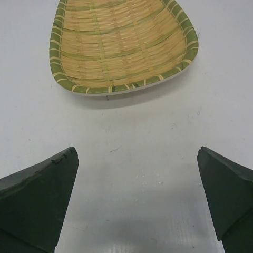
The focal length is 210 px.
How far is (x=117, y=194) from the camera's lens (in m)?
0.19

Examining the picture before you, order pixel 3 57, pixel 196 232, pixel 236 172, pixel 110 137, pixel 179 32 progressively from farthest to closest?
1. pixel 3 57
2. pixel 179 32
3. pixel 110 137
4. pixel 196 232
5. pixel 236 172

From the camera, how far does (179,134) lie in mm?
207

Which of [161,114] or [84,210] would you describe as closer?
[84,210]

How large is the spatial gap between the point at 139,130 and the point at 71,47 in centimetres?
13.9

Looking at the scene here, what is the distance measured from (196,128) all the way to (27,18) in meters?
0.32

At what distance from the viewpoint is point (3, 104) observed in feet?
0.85

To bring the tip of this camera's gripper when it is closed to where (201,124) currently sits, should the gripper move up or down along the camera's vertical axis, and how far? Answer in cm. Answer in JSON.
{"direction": "up", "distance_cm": 2.1}

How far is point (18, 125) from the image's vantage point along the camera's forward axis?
24.2cm

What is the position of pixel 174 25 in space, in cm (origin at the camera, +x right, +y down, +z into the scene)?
(5.9, -12.3, 24.6)

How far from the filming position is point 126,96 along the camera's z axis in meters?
0.24

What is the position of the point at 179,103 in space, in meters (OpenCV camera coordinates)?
(0.059, -0.025, 0.224)

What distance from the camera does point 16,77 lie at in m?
0.28

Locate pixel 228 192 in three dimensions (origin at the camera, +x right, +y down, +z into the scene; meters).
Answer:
(0.050, 0.033, 0.097)

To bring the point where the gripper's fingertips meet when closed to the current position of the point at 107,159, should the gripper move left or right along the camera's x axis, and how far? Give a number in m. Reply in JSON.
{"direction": "left", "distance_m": 0.027}

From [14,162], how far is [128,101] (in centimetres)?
13.6

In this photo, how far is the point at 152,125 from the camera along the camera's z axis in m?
0.22

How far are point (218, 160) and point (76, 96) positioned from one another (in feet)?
0.61

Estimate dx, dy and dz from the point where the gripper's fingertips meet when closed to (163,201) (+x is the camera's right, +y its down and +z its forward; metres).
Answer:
(0.025, 0.048, 0.030)

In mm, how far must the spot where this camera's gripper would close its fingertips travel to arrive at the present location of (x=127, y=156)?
56

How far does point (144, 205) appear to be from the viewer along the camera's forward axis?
0.591ft

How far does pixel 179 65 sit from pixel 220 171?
0.425 feet

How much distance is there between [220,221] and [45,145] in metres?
0.18

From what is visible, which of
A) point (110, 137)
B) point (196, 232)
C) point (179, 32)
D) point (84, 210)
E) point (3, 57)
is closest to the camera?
point (196, 232)

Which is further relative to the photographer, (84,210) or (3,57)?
(3,57)

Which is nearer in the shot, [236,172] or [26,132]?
[236,172]

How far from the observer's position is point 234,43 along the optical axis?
0.837ft
